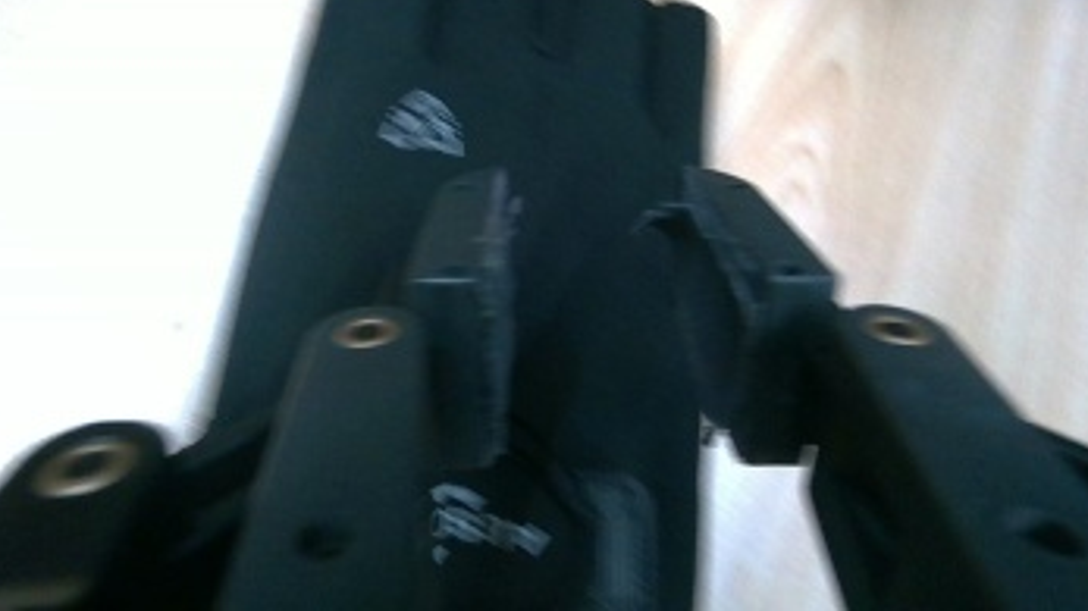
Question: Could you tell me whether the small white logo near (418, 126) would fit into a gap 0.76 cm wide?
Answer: no

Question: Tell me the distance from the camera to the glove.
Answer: 18.7 cm

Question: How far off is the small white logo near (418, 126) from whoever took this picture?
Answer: 17.3 cm

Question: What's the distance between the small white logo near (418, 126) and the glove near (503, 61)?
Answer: 3.2 cm

